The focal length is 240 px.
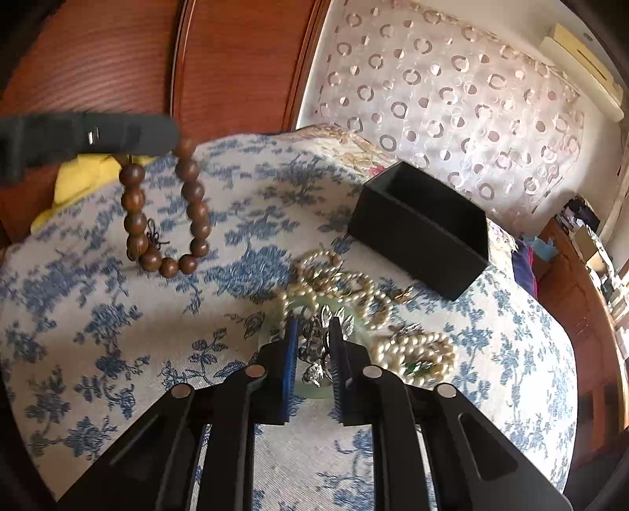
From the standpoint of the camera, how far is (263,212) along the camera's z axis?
228 mm

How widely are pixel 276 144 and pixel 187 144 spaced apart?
291mm

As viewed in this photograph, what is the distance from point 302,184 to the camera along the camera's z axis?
11.01 inches

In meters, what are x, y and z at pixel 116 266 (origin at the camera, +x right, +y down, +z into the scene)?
(-0.158, 0.001, 0.146)

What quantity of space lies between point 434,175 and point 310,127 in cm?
116.5

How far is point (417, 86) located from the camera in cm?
138.5

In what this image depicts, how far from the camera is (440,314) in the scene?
189 mm

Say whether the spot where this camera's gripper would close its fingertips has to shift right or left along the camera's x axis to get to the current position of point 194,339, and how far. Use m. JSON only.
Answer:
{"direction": "left", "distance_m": 0.074}

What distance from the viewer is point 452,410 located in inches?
2.13

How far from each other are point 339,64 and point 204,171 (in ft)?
6.907

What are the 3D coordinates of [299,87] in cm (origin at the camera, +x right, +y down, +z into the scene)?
(-7.8, -96.6, 106.1)

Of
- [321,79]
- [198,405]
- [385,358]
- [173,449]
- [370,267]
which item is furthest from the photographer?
[321,79]

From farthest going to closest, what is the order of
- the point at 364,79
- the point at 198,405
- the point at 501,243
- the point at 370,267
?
1. the point at 364,79
2. the point at 501,243
3. the point at 370,267
4. the point at 198,405

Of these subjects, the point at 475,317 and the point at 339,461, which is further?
the point at 475,317

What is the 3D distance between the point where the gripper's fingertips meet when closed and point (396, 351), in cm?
6.4

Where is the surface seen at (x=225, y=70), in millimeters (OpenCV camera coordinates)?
(-338, -743, 657)

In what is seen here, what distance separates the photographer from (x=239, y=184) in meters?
0.253

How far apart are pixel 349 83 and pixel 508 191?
5.286ft

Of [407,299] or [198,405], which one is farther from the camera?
[407,299]

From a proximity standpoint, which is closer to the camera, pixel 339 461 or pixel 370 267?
pixel 339 461

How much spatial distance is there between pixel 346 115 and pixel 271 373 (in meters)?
2.248

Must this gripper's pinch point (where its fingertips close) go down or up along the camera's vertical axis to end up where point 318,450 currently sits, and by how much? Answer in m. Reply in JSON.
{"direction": "down", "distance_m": 0.065}

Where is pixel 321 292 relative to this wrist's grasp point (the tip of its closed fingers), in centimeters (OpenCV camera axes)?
(0.4, -1.7, 4.3)

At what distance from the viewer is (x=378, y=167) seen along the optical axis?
1.130 meters

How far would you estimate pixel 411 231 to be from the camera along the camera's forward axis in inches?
7.43

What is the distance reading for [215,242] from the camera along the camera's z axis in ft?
0.617

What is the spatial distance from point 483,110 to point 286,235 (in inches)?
78.90
